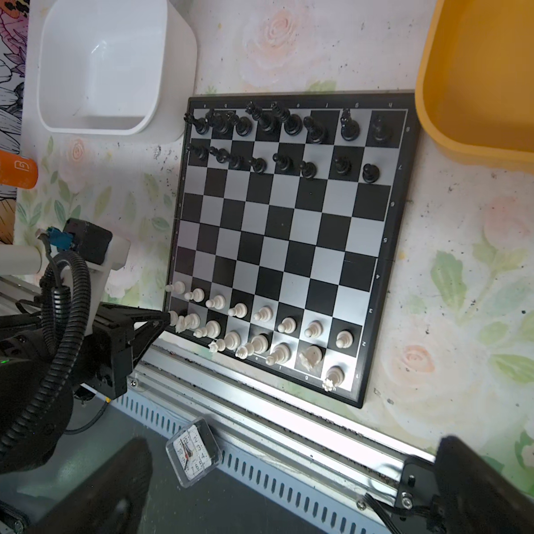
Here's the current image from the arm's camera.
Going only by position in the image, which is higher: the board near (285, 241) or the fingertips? the board near (285, 241)
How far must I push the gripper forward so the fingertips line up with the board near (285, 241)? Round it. approximately 0.25 m
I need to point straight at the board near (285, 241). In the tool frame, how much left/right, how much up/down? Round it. left 0.01 m, then down 0.02 m
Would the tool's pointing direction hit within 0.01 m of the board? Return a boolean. false
